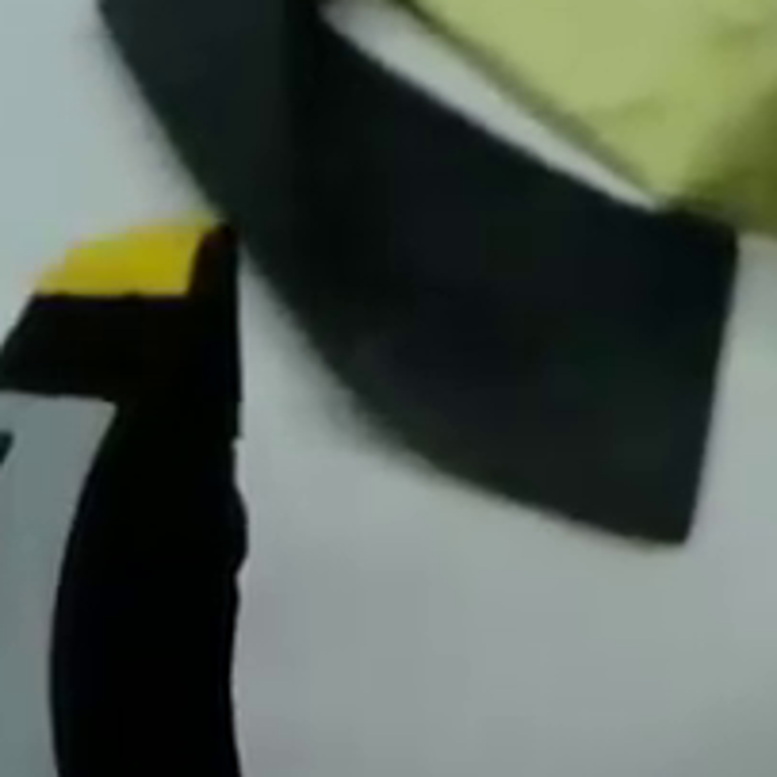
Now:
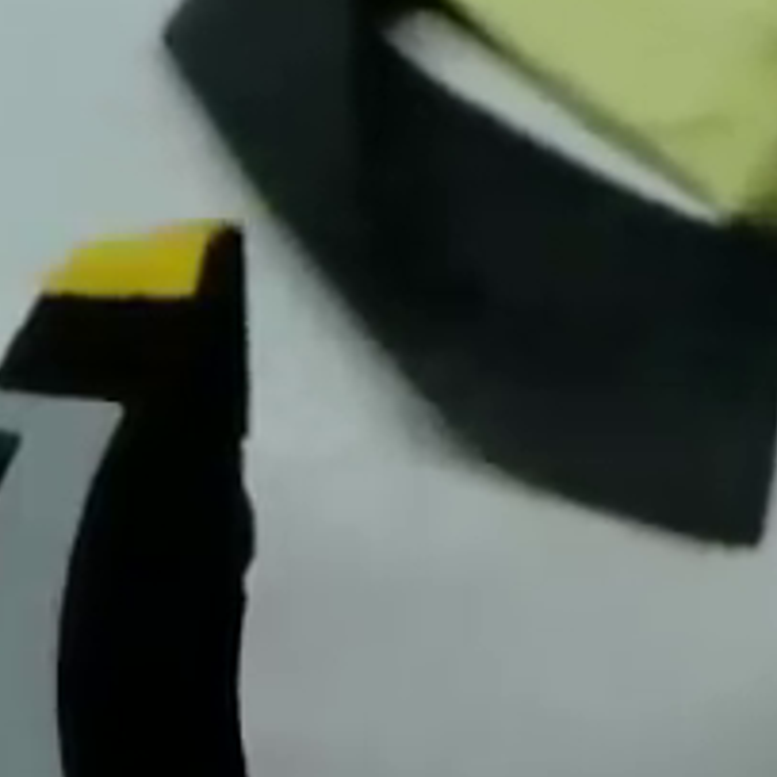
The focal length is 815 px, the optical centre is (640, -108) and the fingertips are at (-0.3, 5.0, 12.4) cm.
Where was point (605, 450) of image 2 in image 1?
[532, 441]
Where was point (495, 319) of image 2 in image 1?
[430, 309]
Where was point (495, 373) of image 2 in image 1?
[429, 365]
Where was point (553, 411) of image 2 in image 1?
[480, 401]
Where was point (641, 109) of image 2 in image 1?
[579, 92]
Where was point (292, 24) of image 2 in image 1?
[227, 0]
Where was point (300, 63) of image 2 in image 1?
[233, 39]
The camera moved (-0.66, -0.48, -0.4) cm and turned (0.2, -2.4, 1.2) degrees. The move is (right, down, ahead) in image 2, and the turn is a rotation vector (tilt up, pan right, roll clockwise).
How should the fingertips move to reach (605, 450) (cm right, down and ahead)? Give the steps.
Same point in image 1: (532, 441)
Lens distortion: too large to triangulate
Depth by eye ≈ 13.9 cm
Right of the camera ≈ -0.7 cm
Down from the camera ≈ 11.5 cm
Offset = (right, down, depth) - fingertips = (-0.7, 11.5, 13.9) - (-0.3, 5.0, 12.4) = (-0.4, 6.5, 1.5) cm
Between the fingers? no
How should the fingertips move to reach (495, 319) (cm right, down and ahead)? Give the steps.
Same point in image 1: (430, 309)
Lens distortion: too large to triangulate
Depth by eye ≈ 16.1 cm
Right of the camera ≈ -3.2 cm
Down from the camera ≈ 9.5 cm
Offset = (right, down, depth) - fingertips = (-3.2, 9.5, 16.1) - (-0.3, 5.0, 12.4) = (-2.9, 4.5, 3.7) cm
Between the fingers? no
